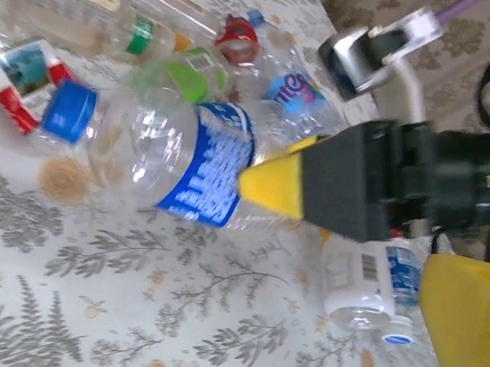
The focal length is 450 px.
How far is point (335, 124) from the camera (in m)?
0.617
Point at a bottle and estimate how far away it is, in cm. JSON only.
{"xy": [18, 69], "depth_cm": 33.9}
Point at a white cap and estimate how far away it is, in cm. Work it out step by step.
Position in the image: (400, 329)
Opposite edges: (398, 314), (398, 344)
Size in pixels = 344 − 314 = 30 px
Actual size ≈ 3.1 cm
Depth = focal length × actual size ÷ size in pixels = 450 × 3.1 ÷ 30 = 46.5 cm
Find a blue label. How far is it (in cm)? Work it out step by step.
Position in the image: (292, 89)
Opposite edges: (287, 74), (301, 112)
Size in pixels = √((301 − 287)² + (112 − 74)²) = 40 px
Actual size ≈ 5.1 cm
Depth = focal length × actual size ÷ size in pixels = 450 × 5.1 ÷ 40 = 57.4 cm
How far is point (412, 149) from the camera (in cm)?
23.2
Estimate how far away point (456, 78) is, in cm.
74.8
